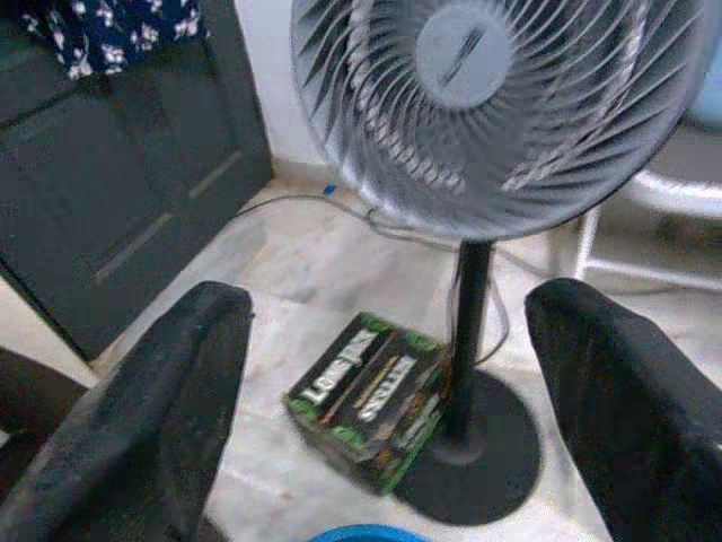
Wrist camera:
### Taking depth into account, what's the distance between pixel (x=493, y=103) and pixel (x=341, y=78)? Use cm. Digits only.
11.2

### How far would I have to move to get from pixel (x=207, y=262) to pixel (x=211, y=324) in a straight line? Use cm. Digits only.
117.1

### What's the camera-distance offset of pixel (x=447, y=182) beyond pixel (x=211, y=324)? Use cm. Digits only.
24.8

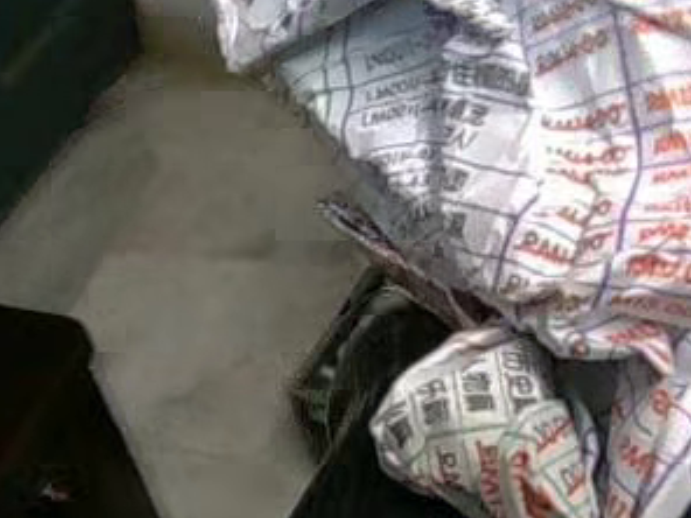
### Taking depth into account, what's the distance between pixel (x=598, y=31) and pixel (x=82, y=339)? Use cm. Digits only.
51.5

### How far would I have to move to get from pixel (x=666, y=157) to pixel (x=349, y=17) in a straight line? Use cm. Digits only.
2.8

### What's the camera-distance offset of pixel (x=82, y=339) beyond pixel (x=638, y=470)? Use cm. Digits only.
48.9

